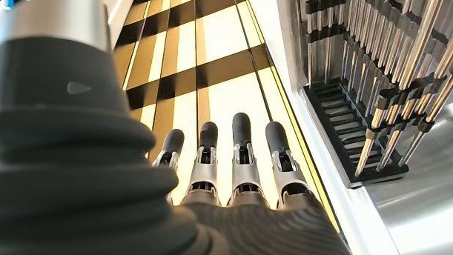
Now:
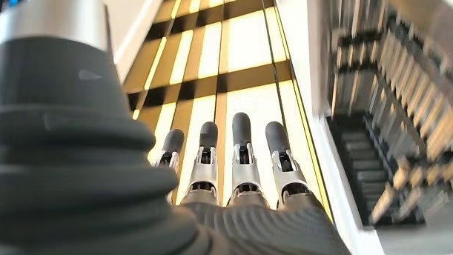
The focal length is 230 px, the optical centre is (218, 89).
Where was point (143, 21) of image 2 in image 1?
[114, 22]
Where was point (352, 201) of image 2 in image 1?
[337, 162]
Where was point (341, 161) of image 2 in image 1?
[323, 126]
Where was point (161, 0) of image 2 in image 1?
[130, 2]
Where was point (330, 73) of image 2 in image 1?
[302, 43]
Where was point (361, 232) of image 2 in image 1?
[349, 190]
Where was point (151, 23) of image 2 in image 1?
[122, 24]
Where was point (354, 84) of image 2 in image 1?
[327, 50]
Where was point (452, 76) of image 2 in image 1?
[413, 13]
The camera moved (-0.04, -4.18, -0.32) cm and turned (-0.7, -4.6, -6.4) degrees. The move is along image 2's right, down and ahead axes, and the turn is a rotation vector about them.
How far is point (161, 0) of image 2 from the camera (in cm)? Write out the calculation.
Same point in image 1: (130, 2)
Lens distortion: small
Without the rotation = (130, 2) rotated by (0.7, 4.6, 6.4) degrees = (160, -7)
Shift in y = -7 - 0 = -7 px, too small to triangulate
Estimated depth ≈ 178.8 cm
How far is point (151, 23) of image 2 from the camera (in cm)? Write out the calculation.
Same point in image 1: (122, 24)
Lens distortion: small
Without the rotation = (122, 24) rotated by (0.7, 4.6, 6.4) degrees = (150, 14)
Shift in y = 14 - 23 = -9 px, too small to triangulate
Estimated depth ≈ 157.1 cm
